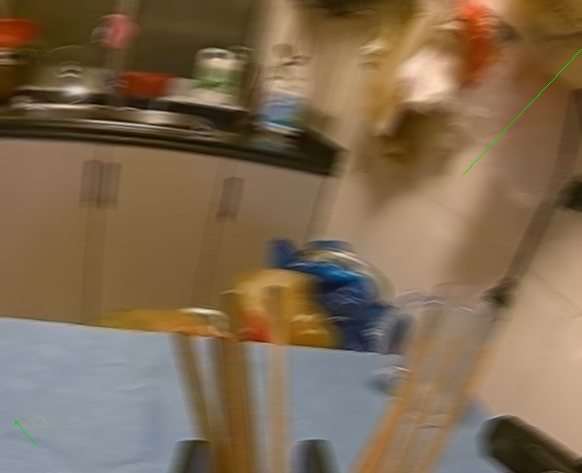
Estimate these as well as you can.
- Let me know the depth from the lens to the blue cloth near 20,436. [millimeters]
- Approx. 307 millimetres
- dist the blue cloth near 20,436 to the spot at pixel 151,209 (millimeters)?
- Approx. 1088 millimetres
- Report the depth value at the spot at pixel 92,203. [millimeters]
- Approx. 1290 millimetres
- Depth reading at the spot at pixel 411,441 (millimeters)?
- Approx. 210 millimetres
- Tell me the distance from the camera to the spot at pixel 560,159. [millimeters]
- Approx. 611 millimetres
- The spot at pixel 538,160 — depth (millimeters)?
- Approx. 619 millimetres
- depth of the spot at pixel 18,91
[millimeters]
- Approx. 1485 millimetres
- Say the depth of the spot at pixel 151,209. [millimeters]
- Approx. 1348 millimetres
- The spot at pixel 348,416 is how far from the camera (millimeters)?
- Approx. 460 millimetres
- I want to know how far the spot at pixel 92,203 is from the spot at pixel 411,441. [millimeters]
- Approx. 1279 millimetres
